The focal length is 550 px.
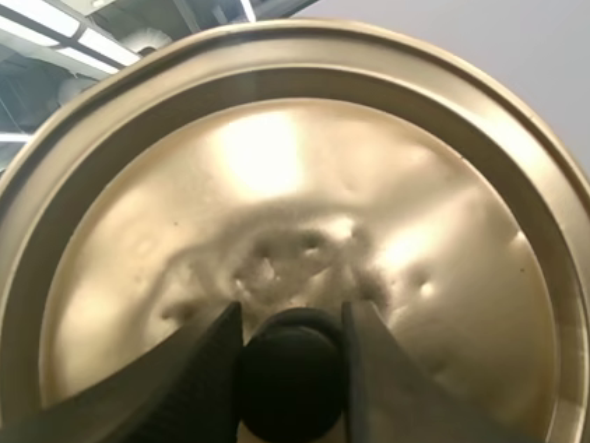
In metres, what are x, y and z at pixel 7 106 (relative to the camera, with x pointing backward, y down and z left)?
(-3.411, -0.696, 1.724)

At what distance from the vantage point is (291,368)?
121 millimetres

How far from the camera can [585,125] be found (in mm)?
322

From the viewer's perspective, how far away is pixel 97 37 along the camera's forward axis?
295.1 cm

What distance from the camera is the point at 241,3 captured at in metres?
3.421

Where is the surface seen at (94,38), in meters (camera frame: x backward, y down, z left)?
(-2.939, -0.975, 1.060)

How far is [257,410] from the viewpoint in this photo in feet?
0.399

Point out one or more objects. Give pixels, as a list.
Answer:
- lid (453, 220)

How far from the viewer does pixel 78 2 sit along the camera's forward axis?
2800 millimetres

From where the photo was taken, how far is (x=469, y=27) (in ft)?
1.084

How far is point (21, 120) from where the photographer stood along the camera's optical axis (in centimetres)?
344.3
